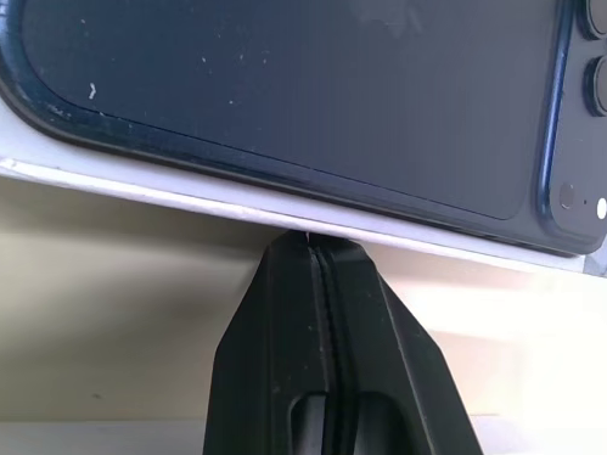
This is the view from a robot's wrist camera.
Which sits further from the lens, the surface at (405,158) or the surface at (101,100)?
surface at (405,158)
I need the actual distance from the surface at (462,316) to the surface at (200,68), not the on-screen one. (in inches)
4.8
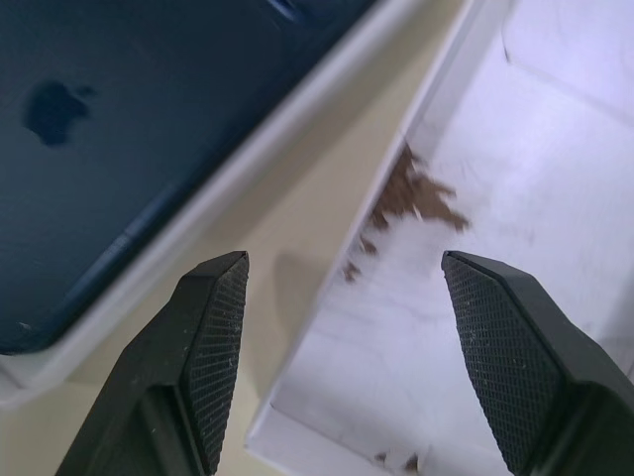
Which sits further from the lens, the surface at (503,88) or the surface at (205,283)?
surface at (503,88)
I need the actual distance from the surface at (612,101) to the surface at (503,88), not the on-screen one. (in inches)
1.4
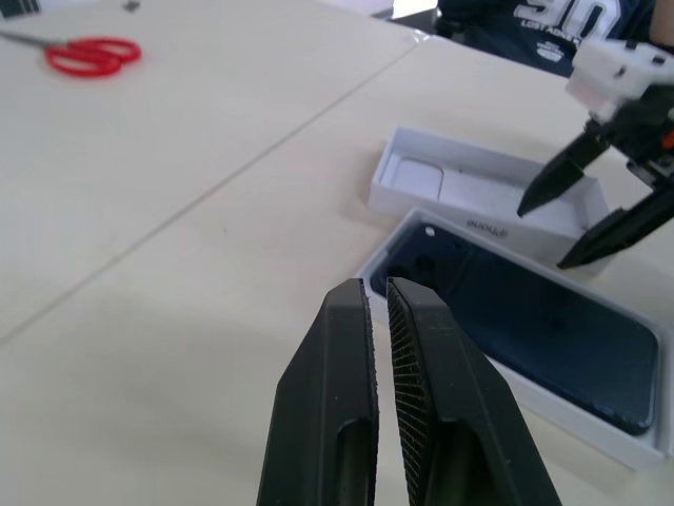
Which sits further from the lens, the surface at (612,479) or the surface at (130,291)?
surface at (130,291)
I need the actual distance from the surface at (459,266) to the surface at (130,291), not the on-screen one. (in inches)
7.8
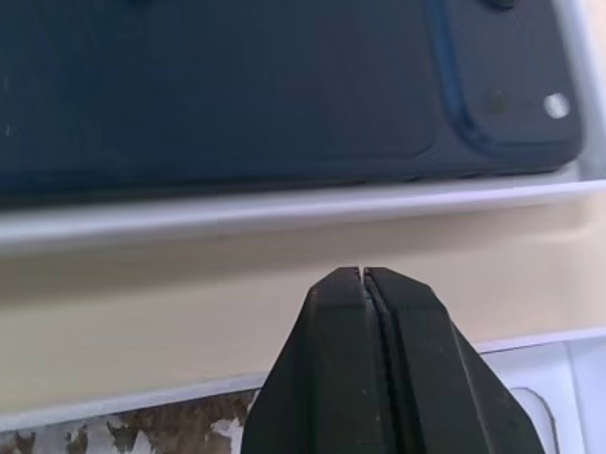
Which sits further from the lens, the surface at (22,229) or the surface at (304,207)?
surface at (304,207)
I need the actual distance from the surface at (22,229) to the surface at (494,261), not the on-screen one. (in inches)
4.4
